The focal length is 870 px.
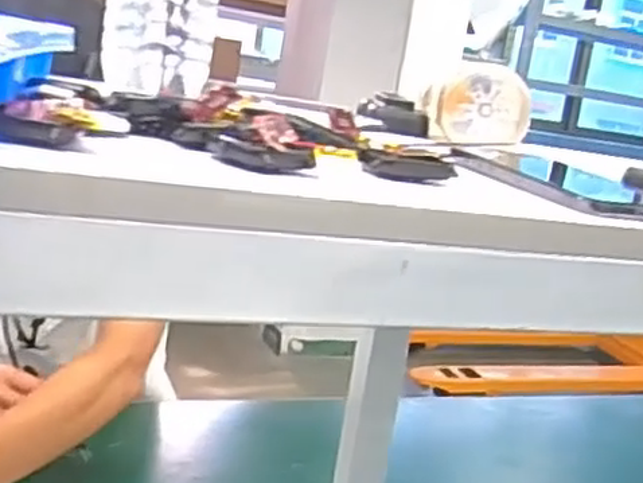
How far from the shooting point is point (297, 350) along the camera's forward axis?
2878 mm

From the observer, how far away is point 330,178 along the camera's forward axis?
1.266 ft

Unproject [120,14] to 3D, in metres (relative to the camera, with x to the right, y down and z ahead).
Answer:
(-0.131, -0.150, 0.589)

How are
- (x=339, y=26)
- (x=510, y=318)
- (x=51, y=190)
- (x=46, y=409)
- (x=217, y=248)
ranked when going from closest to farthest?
(x=51, y=190), (x=217, y=248), (x=510, y=318), (x=46, y=409), (x=339, y=26)

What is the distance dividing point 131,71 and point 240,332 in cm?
238.3

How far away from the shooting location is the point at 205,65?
0.606 metres

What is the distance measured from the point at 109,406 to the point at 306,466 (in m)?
0.640

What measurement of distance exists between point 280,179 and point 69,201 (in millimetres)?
94

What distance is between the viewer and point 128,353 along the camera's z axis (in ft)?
2.915

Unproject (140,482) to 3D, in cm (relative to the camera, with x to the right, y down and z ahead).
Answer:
(-20.6, 27.7, 103.6)

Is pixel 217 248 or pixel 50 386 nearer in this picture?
pixel 217 248

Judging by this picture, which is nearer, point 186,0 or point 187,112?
point 187,112

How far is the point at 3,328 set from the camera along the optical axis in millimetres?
1073

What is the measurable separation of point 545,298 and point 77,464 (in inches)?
24.86

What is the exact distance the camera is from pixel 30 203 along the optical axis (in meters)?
0.321

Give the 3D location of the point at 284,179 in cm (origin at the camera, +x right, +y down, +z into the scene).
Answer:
(-1.6, -2.7, 38.4)

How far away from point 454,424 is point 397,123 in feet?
2.469

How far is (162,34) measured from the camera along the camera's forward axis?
569 mm

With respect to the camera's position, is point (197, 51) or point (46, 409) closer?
point (197, 51)

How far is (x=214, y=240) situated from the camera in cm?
36.1

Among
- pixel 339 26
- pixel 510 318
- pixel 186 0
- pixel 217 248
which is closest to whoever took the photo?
pixel 217 248

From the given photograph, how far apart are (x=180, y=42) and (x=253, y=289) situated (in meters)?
0.268

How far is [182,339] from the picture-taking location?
2862mm
